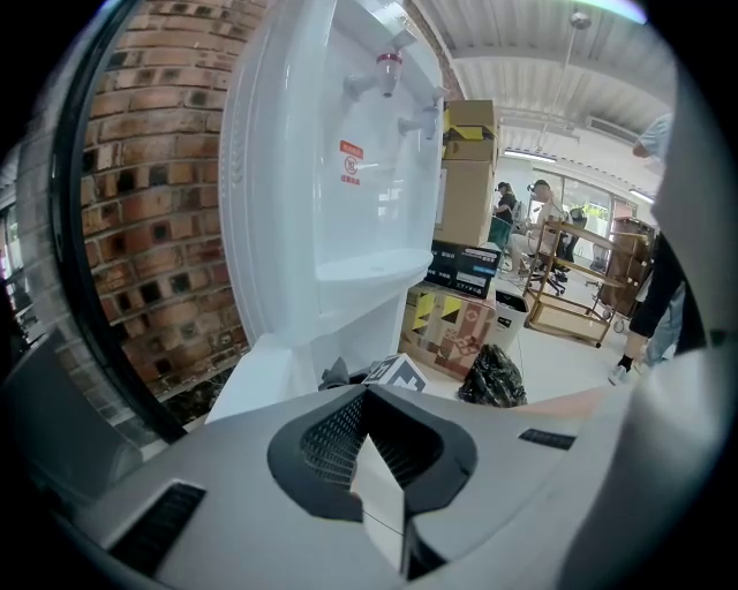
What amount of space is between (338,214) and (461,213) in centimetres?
40.8

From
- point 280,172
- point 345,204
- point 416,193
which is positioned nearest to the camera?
point 280,172

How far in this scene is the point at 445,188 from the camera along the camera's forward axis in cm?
43.1

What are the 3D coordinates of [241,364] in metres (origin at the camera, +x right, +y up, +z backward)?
(-0.107, -0.062, -0.120)

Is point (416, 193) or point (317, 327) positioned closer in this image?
point (317, 327)

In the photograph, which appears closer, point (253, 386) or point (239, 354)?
point (253, 386)

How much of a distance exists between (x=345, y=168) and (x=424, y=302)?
451 mm

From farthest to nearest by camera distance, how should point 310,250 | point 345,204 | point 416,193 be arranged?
point 416,193 > point 345,204 > point 310,250

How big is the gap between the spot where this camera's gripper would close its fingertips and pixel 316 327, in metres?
0.072

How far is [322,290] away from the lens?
0.145m

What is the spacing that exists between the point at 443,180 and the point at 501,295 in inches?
32.69

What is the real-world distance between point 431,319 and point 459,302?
0.353 feet

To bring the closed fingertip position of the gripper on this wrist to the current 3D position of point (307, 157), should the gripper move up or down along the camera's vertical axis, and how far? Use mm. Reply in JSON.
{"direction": "up", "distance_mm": 144}

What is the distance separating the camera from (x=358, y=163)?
0.190m

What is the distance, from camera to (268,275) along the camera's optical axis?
0.420 ft

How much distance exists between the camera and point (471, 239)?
451mm

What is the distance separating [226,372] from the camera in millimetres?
389

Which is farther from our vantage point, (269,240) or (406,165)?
(406,165)

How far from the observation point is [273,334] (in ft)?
0.512

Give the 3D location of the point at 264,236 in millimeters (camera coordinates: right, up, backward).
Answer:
(-78, 40, -115)

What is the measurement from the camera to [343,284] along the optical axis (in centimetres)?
15.6

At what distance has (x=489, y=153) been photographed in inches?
13.67

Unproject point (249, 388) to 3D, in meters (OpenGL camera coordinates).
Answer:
(-0.088, -0.072, -0.103)

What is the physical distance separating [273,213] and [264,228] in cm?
1.8

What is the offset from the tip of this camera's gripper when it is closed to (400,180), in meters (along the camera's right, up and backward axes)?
(0.044, 0.239, -0.150)

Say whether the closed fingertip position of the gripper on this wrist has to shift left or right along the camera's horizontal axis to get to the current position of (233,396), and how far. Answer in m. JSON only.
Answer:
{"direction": "left", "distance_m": 0.105}

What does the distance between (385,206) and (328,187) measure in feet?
0.361
